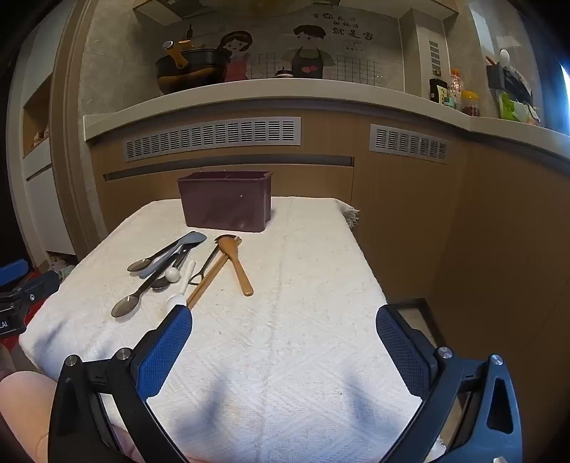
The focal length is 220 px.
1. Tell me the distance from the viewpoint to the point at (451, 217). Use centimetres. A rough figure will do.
61 cm.
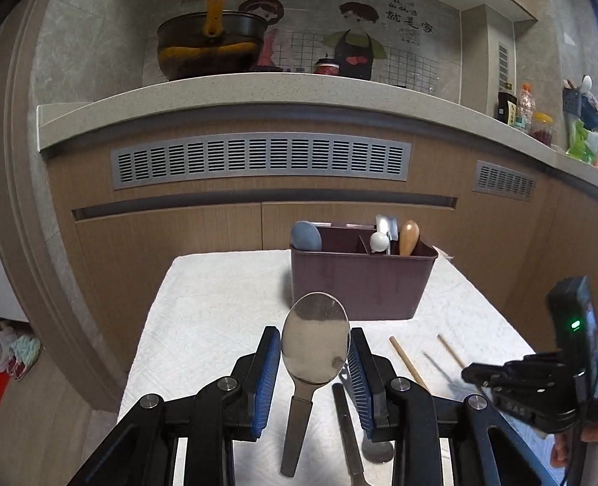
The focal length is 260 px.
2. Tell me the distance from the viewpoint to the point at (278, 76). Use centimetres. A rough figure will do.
37 cm.
